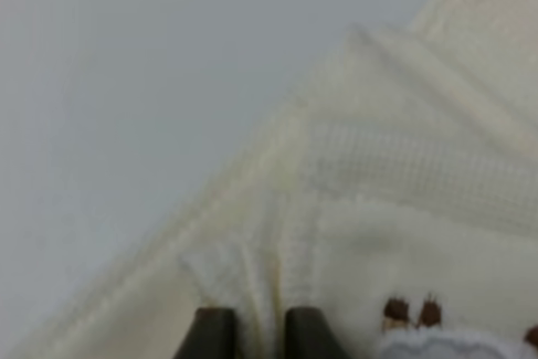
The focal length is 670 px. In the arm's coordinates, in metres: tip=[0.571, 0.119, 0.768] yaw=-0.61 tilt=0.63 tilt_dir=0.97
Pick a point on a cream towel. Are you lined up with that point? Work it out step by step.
Cream towel: pixel (414, 185)
Where the gripper would land if lowered vertically: (253, 341)
Error right in the image ≈ 0.033 m
Error up in the image ≈ 0.031 m
Image right, in the arm's axes = (cos(yaw), sin(yaw)) = (cos(-0.61), sin(-0.61)) = (0.820, -0.573)
Image up, in the arm's axes = (-sin(yaw), cos(yaw)) = (0.573, 0.820)
Move = error right × image right + error up × image up = 0.033 × (0.820, -0.573) + 0.031 × (0.573, 0.820) = (0.045, 0.007) m
New position = tip + move = (0.571, 0.119) + (0.045, 0.007) = (0.616, 0.126) m
Length of the move = √(0.045² + 0.007²) = 0.046 m
Lined up (within 0.02 m)? 0.046 ≥ 0.02, so no
